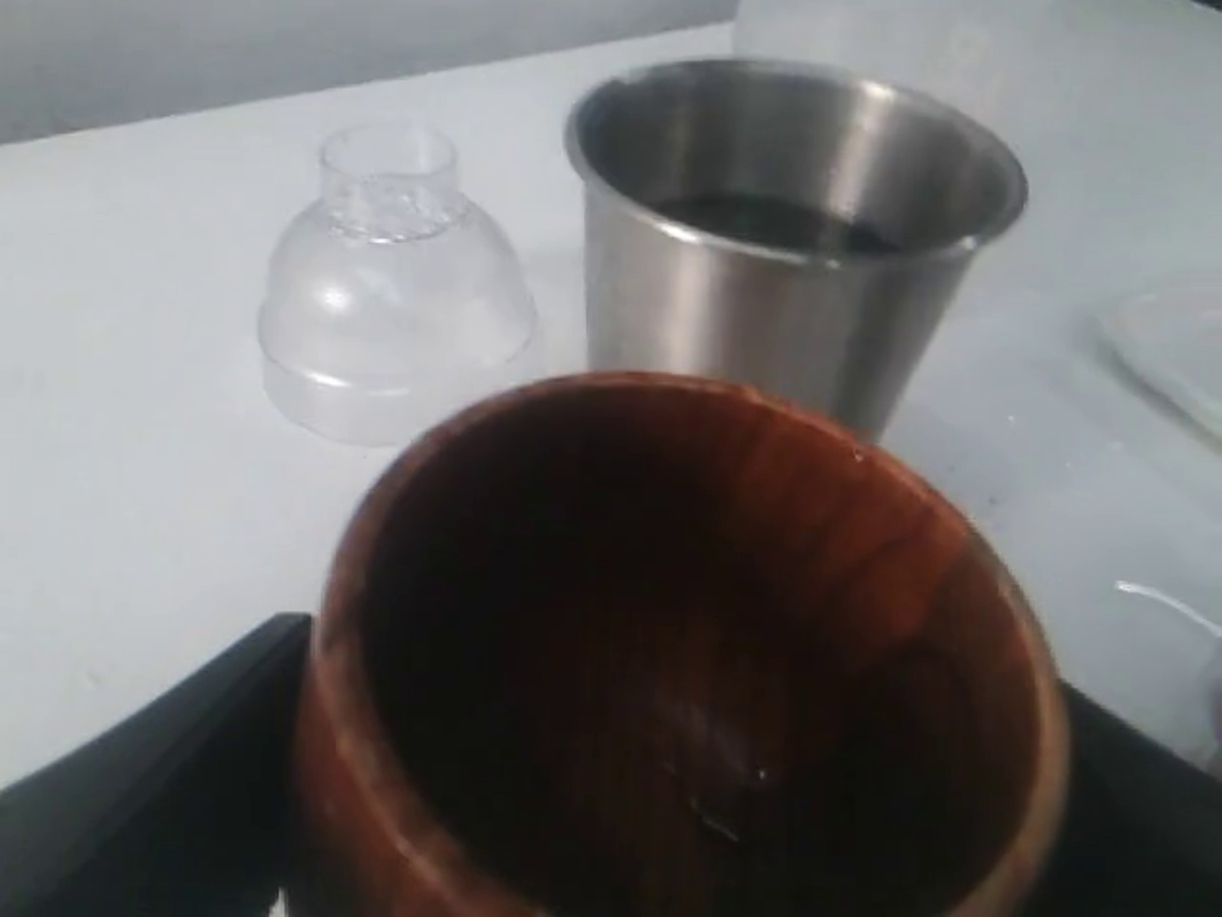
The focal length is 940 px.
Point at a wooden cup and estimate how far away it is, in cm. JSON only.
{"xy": [669, 671], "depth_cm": 12.9}
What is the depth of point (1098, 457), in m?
0.302
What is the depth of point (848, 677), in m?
0.114
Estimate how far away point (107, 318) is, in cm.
32.6
